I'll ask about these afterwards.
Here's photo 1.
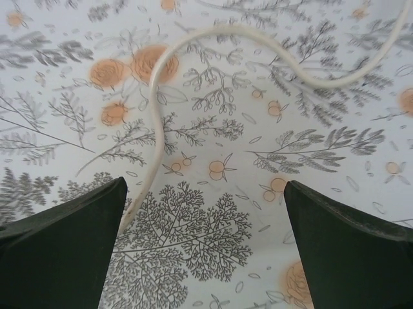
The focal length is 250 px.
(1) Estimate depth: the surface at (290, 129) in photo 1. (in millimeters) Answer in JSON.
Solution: {"value_mm": 201}
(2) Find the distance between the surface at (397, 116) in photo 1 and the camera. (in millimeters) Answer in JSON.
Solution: {"value_mm": 206}
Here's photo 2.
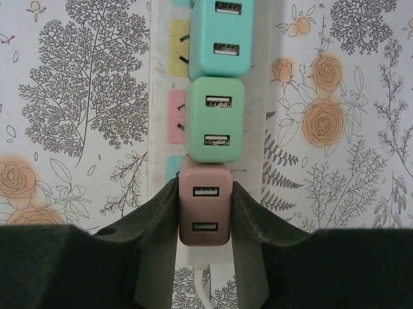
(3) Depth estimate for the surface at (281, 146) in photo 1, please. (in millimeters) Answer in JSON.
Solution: {"value_mm": 197}
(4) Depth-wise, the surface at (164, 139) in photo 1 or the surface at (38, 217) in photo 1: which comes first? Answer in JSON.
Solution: {"value": "surface at (38, 217) in photo 1"}
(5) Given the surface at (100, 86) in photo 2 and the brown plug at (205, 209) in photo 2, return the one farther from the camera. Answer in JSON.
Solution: {"value": "surface at (100, 86) in photo 2"}
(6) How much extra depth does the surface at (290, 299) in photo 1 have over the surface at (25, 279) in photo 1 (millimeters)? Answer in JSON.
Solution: {"value_mm": 98}
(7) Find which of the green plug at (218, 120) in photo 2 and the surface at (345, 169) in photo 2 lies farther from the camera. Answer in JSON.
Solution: {"value": "surface at (345, 169) in photo 2"}
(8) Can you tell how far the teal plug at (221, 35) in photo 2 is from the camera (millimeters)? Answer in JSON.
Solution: {"value_mm": 113}
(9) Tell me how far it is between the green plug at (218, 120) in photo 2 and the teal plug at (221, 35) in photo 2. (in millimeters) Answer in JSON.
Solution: {"value_mm": 38}
